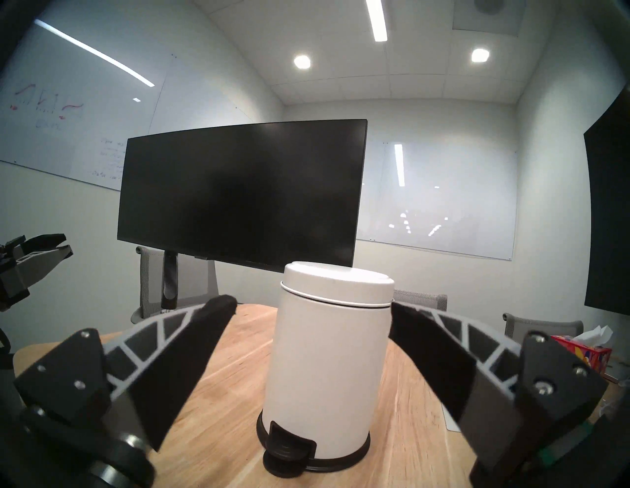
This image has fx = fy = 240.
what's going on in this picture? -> a robot gripper's two fingers are on either side of a small white pedal bin on a wooden table, in a room with a big black monitor and whiteboards.
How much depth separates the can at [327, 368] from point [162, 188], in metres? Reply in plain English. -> By about 0.405 m.
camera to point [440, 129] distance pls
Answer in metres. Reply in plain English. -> 2.635 m or so.
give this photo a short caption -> gripper reaching around a mini white bin
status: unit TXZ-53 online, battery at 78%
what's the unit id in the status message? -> TXZ-53
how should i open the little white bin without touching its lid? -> press the black pedal at its base
